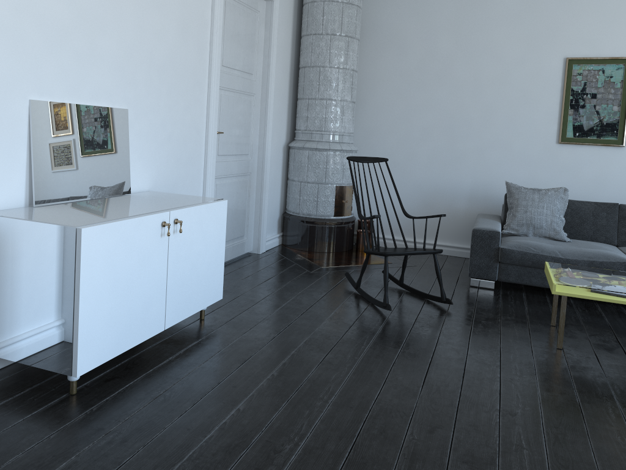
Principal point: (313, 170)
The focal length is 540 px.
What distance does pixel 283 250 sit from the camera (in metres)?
5.31

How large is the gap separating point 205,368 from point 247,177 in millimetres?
2458

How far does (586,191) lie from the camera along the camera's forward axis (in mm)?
5109

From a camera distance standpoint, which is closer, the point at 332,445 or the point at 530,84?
the point at 332,445

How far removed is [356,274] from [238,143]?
1.51 metres

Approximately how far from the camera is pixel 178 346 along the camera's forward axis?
2850mm

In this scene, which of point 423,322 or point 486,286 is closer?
point 423,322

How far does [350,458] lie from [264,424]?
38 centimetres

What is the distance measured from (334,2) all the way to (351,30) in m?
0.32

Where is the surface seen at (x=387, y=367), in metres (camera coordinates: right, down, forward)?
(0.38, 1.00, 2.74)

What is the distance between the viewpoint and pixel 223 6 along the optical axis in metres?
4.25

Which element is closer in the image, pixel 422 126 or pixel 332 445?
pixel 332 445

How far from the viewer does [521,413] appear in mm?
2355

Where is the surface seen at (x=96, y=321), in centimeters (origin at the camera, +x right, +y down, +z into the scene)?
(-91, 63, 226)

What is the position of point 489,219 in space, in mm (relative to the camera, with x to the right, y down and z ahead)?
(1602, 440, 4873)

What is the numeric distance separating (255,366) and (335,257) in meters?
2.53

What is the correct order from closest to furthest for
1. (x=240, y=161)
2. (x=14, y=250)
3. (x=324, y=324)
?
(x=14, y=250), (x=324, y=324), (x=240, y=161)

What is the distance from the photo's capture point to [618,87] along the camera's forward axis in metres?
4.98

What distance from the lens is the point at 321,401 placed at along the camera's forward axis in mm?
2350

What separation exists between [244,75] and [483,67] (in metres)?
2.40

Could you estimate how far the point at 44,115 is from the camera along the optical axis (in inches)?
102

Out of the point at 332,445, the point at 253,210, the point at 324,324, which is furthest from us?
the point at 253,210

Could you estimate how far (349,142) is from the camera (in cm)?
544
